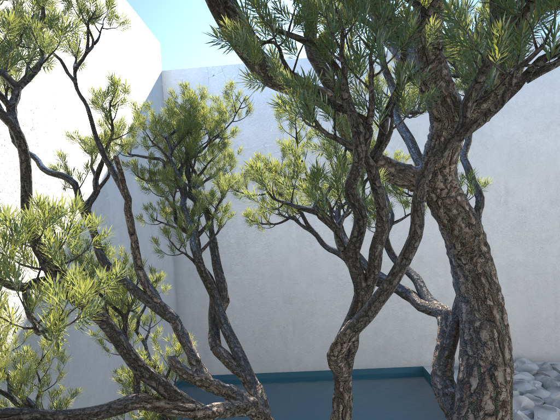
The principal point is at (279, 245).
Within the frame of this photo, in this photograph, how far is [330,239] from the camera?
4250 millimetres

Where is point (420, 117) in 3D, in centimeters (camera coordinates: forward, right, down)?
(418, 121, -110)

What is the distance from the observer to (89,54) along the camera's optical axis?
2.89 meters

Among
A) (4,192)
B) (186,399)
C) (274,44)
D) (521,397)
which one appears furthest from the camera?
(521,397)

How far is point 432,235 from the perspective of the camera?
4.19 meters

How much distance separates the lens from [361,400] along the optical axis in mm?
3585

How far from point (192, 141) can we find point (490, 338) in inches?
46.0

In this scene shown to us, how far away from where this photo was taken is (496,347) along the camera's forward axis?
1.29m

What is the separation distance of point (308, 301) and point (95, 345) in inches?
79.0

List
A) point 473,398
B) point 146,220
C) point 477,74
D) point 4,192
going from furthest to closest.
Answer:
point 146,220
point 4,192
point 473,398
point 477,74

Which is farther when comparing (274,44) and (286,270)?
(286,270)

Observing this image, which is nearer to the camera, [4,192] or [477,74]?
[477,74]

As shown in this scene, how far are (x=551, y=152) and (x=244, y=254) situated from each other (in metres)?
2.76

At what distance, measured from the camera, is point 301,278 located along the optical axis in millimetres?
4271

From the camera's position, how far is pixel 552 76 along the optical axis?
410 centimetres

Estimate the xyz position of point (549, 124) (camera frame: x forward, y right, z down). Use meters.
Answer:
(4.10, 2.29, -1.02)

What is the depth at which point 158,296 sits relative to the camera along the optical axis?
1364 millimetres

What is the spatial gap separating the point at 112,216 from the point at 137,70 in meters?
1.32

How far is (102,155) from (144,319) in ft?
2.81

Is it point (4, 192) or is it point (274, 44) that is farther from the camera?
point (4, 192)

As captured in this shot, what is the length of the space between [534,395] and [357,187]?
2.93m

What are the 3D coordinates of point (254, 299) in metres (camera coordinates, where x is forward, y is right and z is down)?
(4.31, -0.23, 0.49)

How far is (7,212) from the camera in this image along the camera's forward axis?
2.10 ft
